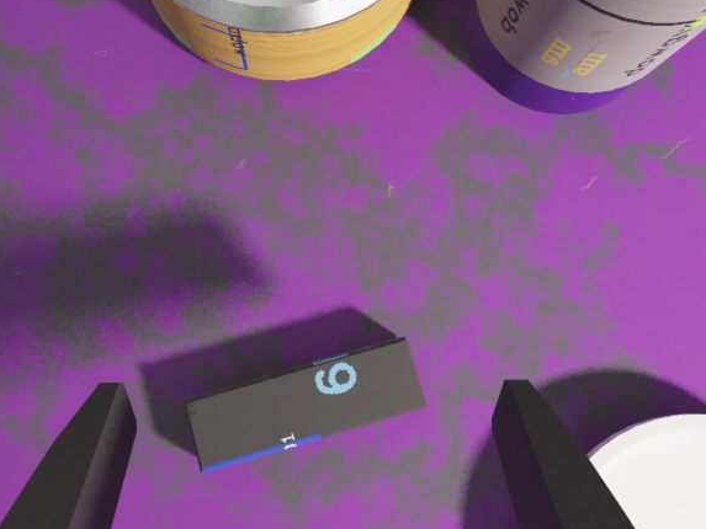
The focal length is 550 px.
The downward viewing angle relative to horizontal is 81°.
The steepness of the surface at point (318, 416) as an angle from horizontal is 0°.
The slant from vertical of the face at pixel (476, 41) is 0°.
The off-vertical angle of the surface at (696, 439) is 49°.
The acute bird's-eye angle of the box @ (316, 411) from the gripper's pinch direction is 15°.
